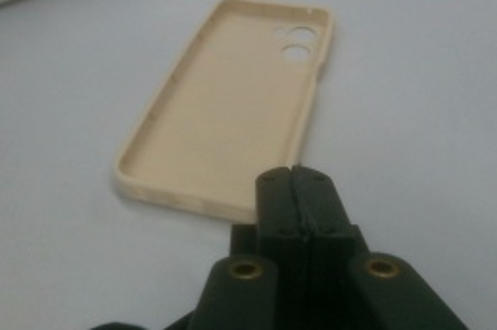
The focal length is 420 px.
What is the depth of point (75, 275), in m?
0.168
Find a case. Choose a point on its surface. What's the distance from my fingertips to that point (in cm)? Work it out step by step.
Where the fingertips would meet: pixel (285, 197), depth ≈ 11.2 cm
Case: pixel (231, 116), depth ≈ 22.7 cm
Ahead = object depth − fingertip depth = 22.7 − 11.2 = 11.5 cm
Right of the fingertips ≈ -2.0 cm
Down from the fingertips ≈ -3.7 cm
Straight-line distance = √(ahead² + right² + down²) = √(11.5² + (-2.0)² + (-3.7)²) = 12.2 cm
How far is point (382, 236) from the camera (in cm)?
17.9
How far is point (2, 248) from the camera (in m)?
0.176
